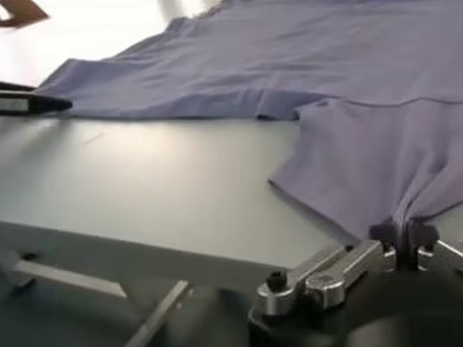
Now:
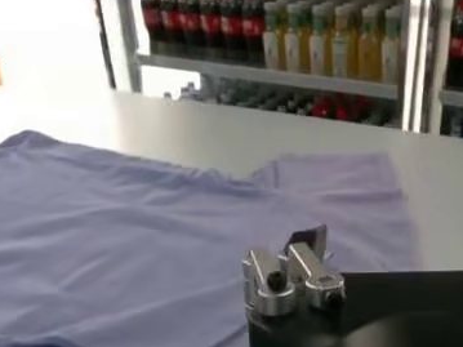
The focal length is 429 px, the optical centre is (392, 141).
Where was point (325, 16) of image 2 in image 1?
out of view
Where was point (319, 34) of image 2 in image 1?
out of view
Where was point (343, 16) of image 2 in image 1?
out of view
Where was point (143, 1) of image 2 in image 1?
out of view
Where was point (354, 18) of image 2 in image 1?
out of view
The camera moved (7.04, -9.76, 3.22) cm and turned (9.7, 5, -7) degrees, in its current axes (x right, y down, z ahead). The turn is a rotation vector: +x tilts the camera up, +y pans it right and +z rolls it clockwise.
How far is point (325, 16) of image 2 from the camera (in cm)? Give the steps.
Match in image 1: out of view, so can't triangulate
Depth ≈ 121.0 cm
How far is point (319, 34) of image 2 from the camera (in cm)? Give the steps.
Match in image 1: out of view, so can't triangulate
Depth ≈ 121.6 cm
